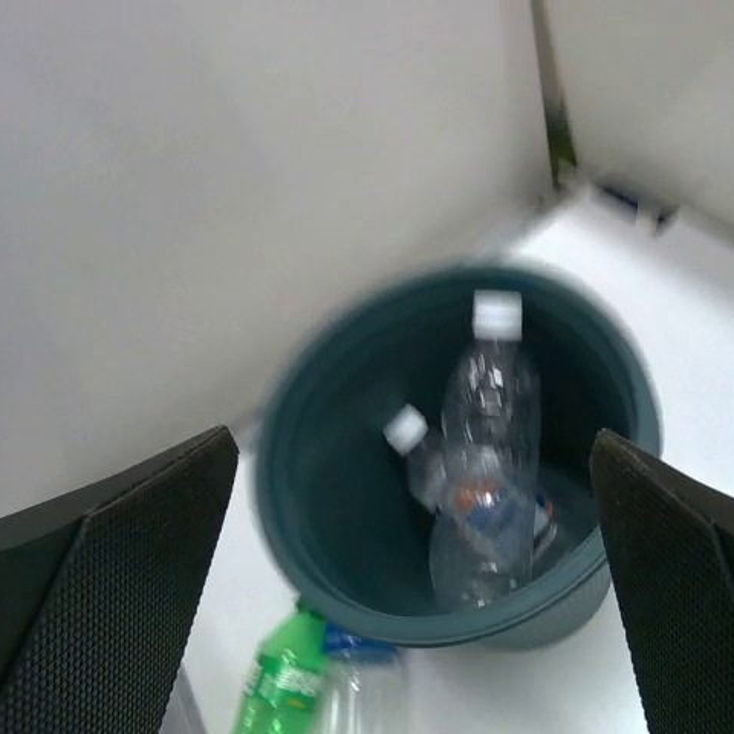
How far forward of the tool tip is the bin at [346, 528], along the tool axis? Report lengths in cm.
Approximately 9.5 centimeters.
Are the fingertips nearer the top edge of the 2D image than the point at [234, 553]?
Yes.
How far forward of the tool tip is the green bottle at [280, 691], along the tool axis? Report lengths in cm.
Approximately 2.0 centimeters.
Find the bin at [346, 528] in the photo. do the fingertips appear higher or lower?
Higher.
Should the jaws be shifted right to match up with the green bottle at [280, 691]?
No.
